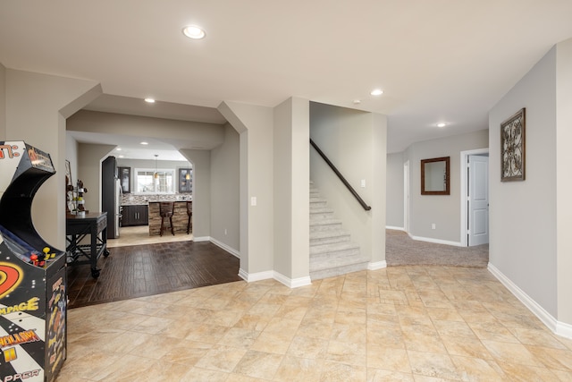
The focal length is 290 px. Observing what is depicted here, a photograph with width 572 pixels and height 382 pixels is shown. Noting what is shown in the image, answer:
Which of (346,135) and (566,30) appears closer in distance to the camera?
(566,30)

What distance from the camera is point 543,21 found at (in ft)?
6.75

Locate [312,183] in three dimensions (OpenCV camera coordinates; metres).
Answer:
(0.52, -0.14, 5.70)

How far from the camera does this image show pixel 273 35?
2.20 metres

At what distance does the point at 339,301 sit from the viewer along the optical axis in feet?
10.4

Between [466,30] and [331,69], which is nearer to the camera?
[466,30]

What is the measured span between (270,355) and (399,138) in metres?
5.67

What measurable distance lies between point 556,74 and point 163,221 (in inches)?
297

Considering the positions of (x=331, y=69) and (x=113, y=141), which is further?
(x=113, y=141)

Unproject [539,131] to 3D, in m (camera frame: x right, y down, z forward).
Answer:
(2.40, -0.57, 2.73)

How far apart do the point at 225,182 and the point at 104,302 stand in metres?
3.08

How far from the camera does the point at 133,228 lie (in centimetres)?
895

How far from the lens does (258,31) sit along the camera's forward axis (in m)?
2.15

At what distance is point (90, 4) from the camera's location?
1.81 metres

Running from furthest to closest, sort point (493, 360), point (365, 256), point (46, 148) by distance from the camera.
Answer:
point (365, 256)
point (46, 148)
point (493, 360)

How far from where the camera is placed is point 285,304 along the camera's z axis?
3088mm

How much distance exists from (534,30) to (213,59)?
8.42ft

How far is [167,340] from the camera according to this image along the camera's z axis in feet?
7.74

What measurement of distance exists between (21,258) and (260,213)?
2.56 m

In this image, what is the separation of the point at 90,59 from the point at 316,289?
3.33 metres

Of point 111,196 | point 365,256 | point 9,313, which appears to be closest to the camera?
point 9,313

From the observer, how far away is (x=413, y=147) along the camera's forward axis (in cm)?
717

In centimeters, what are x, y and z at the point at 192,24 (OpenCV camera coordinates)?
(-67, -119, 205)
